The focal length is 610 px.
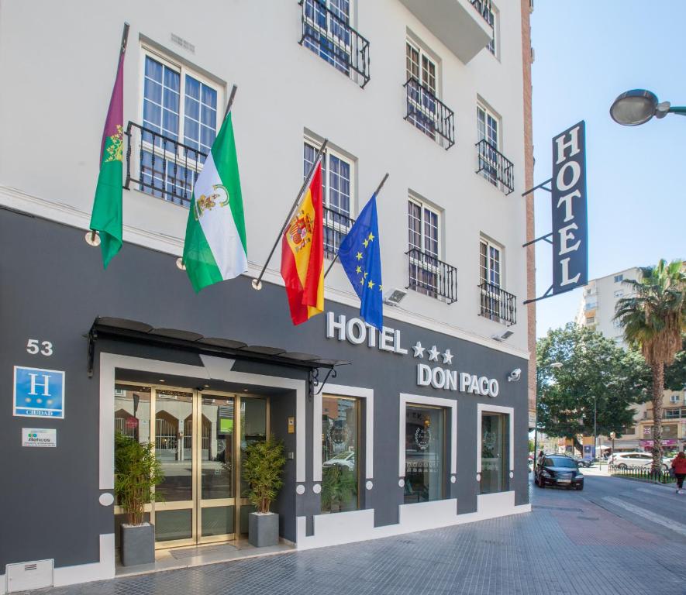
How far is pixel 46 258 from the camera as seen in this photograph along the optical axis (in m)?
7.29

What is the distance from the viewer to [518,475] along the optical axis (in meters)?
16.8

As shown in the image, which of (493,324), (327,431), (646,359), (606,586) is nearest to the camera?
(606,586)

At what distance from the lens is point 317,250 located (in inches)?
335

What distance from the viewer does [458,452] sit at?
14227 millimetres

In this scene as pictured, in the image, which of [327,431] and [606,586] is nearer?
[606,586]

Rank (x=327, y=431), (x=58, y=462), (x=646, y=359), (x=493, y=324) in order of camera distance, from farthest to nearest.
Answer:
(x=646, y=359), (x=493, y=324), (x=327, y=431), (x=58, y=462)

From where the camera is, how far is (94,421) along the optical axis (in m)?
7.52

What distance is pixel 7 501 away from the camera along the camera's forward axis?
6.64 m

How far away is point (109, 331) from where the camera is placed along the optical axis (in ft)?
24.1

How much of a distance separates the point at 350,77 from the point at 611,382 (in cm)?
4934

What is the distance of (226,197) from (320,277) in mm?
1740

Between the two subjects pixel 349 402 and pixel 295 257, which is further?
pixel 349 402

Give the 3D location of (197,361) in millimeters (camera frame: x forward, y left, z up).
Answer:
(8930, 2123, -932)

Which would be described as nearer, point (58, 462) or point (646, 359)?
point (58, 462)

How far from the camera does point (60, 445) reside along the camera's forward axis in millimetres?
7180

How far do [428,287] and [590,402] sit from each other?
46.0m

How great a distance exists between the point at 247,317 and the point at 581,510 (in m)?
14.2

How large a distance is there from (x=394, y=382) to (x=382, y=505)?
237 cm

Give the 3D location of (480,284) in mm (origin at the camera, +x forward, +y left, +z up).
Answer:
(15641, -3502, 326)

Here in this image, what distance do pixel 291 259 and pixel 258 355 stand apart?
5.90 ft

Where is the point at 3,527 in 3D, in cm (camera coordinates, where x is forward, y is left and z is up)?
(657, 364, -247)

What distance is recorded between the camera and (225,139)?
7.61 m
